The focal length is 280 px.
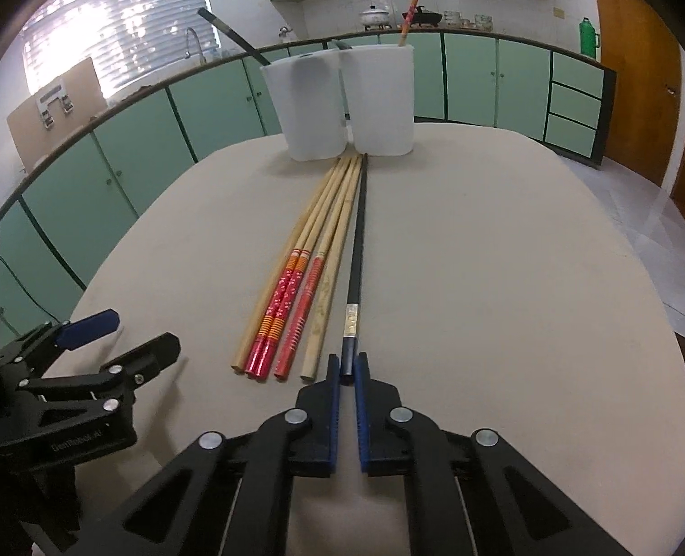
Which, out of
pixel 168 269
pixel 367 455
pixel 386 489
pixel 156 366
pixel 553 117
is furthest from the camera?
pixel 553 117

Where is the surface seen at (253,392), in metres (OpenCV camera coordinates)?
(-0.043, 0.055, 0.122)

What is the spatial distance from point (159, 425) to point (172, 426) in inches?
0.40

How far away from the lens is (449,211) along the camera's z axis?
0.624 ft

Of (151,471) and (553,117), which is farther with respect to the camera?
(553,117)

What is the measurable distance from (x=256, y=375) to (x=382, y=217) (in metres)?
0.136

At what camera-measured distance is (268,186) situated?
0.264 metres

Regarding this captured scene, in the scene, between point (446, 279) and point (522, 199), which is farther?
point (522, 199)

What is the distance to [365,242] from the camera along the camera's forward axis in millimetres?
180

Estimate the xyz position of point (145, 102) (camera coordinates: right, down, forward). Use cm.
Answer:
(-91.7, -83.4, 84.6)

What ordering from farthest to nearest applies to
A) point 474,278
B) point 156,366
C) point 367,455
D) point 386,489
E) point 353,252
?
point 353,252
point 474,278
point 156,366
point 386,489
point 367,455

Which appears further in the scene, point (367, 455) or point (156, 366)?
point (156, 366)

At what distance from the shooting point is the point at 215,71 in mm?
1062

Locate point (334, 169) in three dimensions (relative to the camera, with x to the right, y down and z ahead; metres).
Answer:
(-0.008, -0.106, 0.258)

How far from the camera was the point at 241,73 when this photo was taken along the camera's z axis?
3.896 feet

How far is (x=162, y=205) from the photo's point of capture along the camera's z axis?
0.307 metres

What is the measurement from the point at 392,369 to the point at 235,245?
0.151 meters

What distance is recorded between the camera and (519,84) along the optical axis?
3.816ft

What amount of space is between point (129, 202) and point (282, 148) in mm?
1151

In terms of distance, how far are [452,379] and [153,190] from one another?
1465mm

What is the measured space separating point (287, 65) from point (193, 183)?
21.4 centimetres

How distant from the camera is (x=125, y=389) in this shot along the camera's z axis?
0.276 ft

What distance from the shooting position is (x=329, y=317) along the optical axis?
0.145 meters
